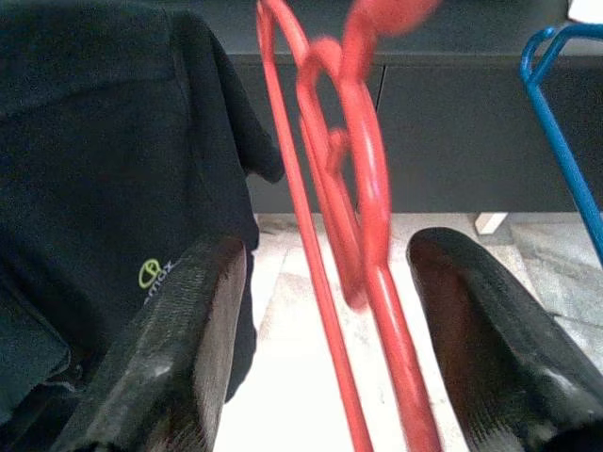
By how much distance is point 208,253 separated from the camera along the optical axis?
81 millimetres

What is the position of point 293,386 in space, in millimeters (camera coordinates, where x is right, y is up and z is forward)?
(-23, -332, 773)

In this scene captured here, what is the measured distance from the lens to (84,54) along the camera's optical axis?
0.541 ft

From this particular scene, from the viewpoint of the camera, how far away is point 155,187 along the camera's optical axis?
0.759 ft

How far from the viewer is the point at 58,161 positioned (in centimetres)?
17.3

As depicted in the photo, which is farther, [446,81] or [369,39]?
[446,81]

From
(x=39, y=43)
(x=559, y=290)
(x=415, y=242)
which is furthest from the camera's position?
(x=559, y=290)

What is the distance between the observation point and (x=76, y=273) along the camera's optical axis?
208mm

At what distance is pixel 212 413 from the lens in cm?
6.5

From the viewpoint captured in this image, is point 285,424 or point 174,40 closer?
point 174,40

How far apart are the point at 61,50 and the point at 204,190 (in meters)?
0.13

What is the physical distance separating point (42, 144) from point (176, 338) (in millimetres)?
150

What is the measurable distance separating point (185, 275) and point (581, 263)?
112.9 cm

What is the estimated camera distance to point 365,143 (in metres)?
0.07

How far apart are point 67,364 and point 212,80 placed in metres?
0.20

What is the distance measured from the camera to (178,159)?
236mm

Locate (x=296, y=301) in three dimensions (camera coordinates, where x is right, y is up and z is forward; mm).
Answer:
(-20, -180, 883)

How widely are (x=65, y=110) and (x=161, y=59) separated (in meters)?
0.06

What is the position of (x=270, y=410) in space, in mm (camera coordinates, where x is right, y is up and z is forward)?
(-67, -367, 747)

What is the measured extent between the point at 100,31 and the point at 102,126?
0.137 ft

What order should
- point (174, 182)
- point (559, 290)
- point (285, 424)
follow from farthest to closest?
point (559, 290)
point (285, 424)
point (174, 182)

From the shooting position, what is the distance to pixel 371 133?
70mm
